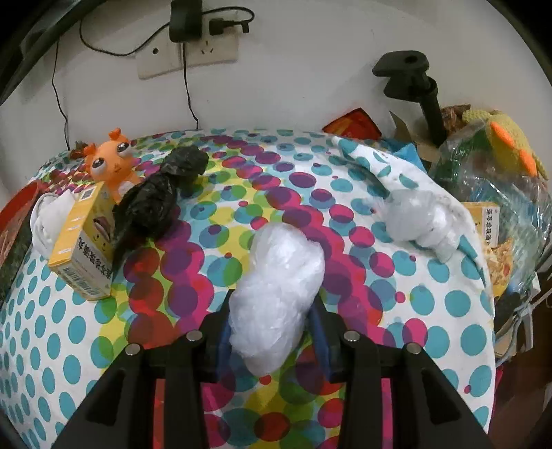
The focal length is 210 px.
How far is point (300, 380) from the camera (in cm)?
9.7
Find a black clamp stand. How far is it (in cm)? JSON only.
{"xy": [409, 81], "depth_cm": 17.8}
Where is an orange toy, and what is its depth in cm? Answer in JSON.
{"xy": [108, 162], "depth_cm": 14.7}
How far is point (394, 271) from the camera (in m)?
0.141
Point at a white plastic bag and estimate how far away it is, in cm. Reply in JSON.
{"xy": [271, 301], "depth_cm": 8.7}
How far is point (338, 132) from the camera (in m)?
0.294
